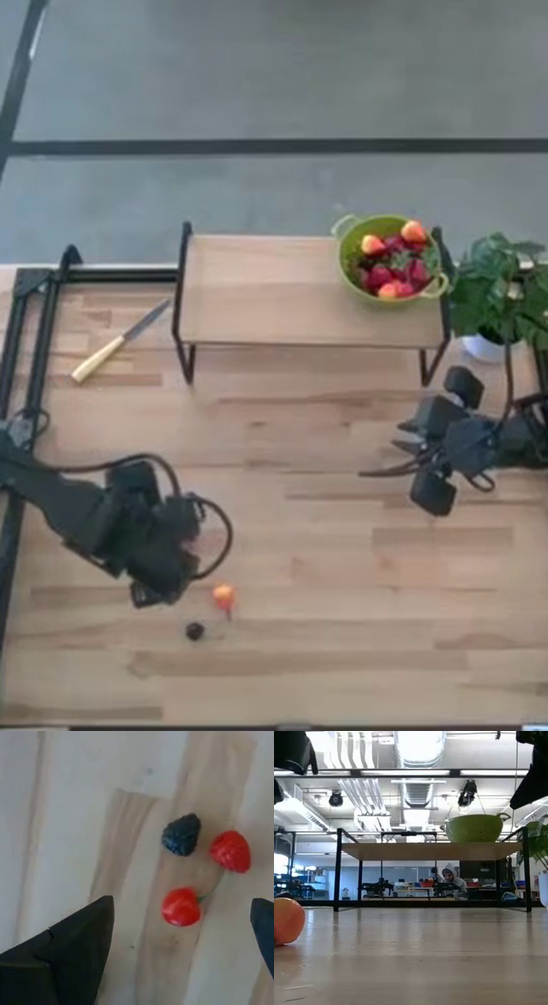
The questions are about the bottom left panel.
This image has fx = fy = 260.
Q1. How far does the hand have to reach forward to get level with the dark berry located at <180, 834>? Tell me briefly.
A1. 6.0 cm forward.

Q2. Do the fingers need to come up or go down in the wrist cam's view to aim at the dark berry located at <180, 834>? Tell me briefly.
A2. Shift up.

